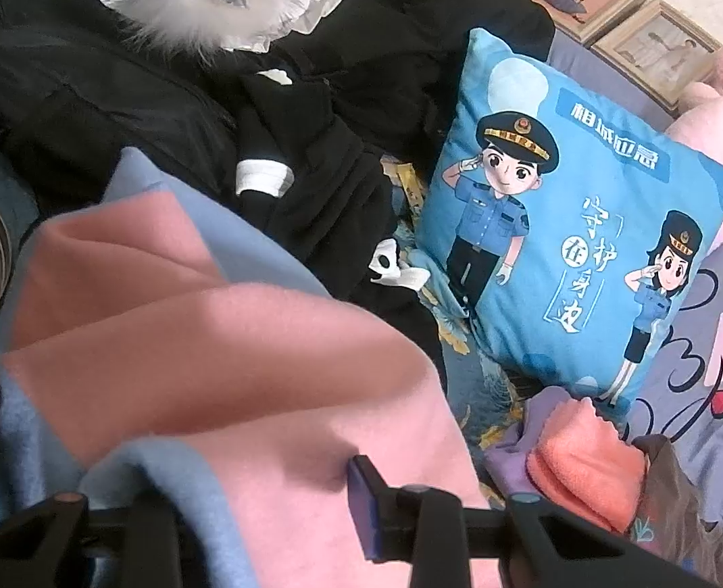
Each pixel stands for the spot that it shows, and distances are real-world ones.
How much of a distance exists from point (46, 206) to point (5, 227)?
1.60 inches

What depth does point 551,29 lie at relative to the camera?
2.374 ft

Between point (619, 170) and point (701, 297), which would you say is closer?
point (619, 170)

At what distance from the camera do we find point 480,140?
564 mm

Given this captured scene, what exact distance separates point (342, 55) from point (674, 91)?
2.212 ft

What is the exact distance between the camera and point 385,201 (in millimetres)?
413

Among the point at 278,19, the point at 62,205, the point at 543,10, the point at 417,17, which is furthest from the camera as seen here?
the point at 543,10

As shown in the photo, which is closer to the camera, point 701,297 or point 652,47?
point 701,297

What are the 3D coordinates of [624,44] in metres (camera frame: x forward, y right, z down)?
(0.821, 0.544, -0.512)

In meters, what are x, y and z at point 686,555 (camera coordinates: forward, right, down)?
(0.365, 0.333, 0.242)

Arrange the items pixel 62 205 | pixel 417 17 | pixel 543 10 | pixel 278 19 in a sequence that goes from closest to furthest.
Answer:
pixel 62 205, pixel 278 19, pixel 417 17, pixel 543 10

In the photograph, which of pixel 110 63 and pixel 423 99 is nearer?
pixel 110 63

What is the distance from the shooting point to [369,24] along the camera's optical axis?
532 mm

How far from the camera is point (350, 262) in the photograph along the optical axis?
0.383 metres

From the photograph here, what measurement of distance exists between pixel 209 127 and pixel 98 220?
175 millimetres

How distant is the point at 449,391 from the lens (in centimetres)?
49.1

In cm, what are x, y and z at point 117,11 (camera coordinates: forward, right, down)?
(34.1, -19.7, -24.9)

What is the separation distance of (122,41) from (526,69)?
1.501 feet

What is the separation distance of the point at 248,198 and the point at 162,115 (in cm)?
9.4

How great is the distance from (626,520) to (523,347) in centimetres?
25.1

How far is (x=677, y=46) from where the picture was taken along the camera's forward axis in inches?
30.77

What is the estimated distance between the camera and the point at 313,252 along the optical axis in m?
0.366

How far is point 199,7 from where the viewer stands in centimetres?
36.1
